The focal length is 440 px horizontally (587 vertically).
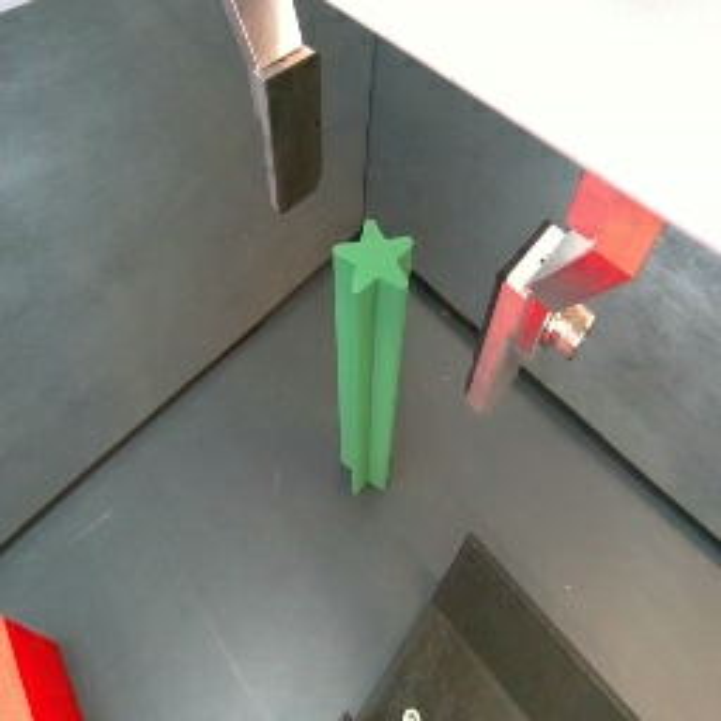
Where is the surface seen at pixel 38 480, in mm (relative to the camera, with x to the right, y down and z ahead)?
(-206, 58, 287)

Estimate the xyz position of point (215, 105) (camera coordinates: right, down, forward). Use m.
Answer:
(-0.104, -0.148, 0.335)

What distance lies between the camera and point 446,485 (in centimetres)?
30.4

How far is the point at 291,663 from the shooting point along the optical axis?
0.837 feet

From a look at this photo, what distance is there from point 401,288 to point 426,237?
210 mm

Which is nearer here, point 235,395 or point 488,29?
point 488,29

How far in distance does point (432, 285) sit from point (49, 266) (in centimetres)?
28.2

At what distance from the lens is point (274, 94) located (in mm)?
119

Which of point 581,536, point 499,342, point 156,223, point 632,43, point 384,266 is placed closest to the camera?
point 632,43

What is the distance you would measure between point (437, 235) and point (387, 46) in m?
0.14

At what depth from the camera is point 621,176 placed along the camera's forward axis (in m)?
0.07

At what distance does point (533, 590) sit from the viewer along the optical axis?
0.27 meters

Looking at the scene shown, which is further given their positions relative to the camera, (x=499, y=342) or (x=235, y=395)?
(x=235, y=395)

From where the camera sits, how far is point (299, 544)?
0.29 metres

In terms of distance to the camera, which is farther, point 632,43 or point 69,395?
point 69,395

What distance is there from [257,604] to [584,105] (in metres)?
0.26

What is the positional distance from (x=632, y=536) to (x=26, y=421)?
399 millimetres

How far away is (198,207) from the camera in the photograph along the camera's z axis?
1.088 ft

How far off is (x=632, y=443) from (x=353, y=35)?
337 mm

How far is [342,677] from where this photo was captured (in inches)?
9.91

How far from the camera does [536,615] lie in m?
0.23

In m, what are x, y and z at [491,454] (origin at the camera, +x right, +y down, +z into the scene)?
(0.100, 0.049, 0.315)

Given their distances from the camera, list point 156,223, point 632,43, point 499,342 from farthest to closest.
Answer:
point 156,223 > point 499,342 > point 632,43
